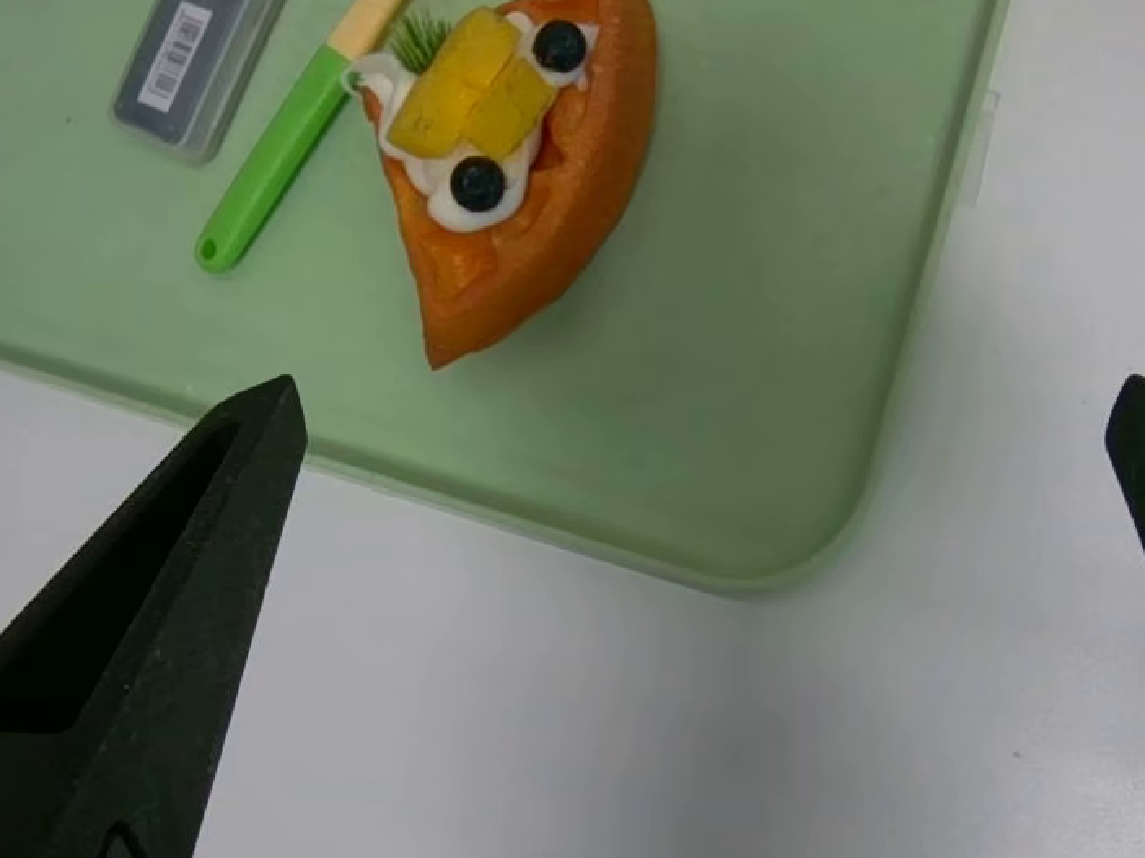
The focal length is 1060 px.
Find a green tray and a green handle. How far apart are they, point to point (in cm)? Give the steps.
Green tray: at (649, 432), depth ≈ 28.4 cm
Green handle: at (272, 163), depth ≈ 31.5 cm
Offset across the image ≈ 13.8 cm
Depth offset = 31.5 − 28.4 = 3.1 cm
Straight-line distance = √(offset across the image² + depth offset²) = √(13.8² + 3.1²) = 14.1 cm
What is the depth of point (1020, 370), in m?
0.26
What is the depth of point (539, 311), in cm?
29.6
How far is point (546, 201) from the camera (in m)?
0.26
